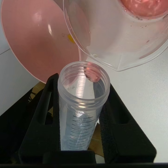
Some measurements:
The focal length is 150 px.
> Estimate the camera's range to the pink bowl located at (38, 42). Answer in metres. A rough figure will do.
roughly 0.28 m
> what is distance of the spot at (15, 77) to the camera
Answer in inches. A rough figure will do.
roughly 22 in
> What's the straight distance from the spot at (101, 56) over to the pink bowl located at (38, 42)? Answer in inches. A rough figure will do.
roughly 7 in
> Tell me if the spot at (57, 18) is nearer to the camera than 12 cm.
no
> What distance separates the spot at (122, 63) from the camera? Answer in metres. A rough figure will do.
roughly 0.13 m
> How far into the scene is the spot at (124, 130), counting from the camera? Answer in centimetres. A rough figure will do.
roughly 8 cm
